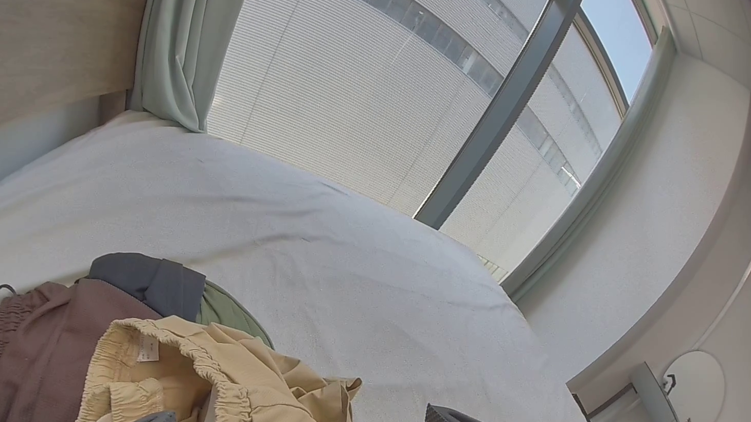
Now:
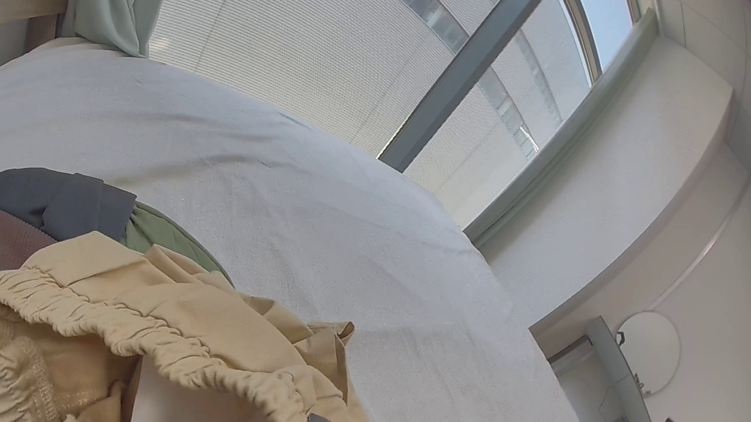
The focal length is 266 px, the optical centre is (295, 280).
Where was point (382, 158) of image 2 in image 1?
[422, 211]
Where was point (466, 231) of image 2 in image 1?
[507, 279]
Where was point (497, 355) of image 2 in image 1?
[515, 410]
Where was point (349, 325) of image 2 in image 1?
[357, 380]
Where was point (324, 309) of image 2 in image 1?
[344, 366]
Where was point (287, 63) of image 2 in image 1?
[327, 134]
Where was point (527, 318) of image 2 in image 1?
[565, 370]
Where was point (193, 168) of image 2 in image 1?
[246, 248]
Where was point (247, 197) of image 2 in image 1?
[288, 272]
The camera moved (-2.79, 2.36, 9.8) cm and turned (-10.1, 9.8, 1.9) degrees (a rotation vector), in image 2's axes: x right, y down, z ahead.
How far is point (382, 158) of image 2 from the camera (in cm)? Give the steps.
In image 1: (422, 211)
Lens distortion: too large to triangulate
Depth by eye ≈ 138.9 cm
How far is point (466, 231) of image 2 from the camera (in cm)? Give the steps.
In image 1: (507, 279)
Lens distortion: too large to triangulate
Depth by eye ≈ 176.7 cm
